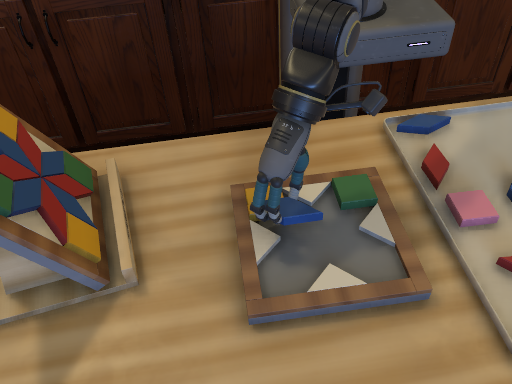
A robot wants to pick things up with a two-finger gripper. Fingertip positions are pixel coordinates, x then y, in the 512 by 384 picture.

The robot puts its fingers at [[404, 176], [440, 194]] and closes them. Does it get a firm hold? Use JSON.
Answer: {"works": false, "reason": "slips"}

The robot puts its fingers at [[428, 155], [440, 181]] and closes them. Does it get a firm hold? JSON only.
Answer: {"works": false, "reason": "too_narrow"}

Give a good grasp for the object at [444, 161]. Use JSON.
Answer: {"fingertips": [[415, 161], [453, 174]]}

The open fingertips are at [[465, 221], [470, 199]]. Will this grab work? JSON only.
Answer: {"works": false, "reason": "too_narrow"}

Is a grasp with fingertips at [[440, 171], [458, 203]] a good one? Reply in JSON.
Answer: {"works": false, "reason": "finger_hits_object"}

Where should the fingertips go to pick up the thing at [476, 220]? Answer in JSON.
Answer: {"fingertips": [[443, 211], [496, 208]]}

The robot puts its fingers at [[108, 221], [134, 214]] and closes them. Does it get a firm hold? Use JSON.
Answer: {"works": true}

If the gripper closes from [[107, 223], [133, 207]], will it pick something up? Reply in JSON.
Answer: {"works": true}

